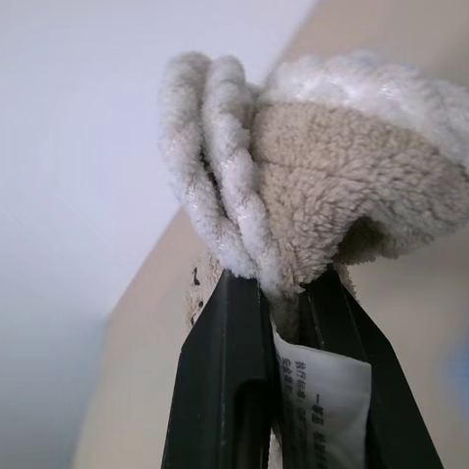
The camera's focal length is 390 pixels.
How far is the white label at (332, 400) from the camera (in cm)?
5.8
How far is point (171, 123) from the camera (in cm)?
7.6
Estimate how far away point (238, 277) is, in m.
0.067
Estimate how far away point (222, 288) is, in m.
0.066
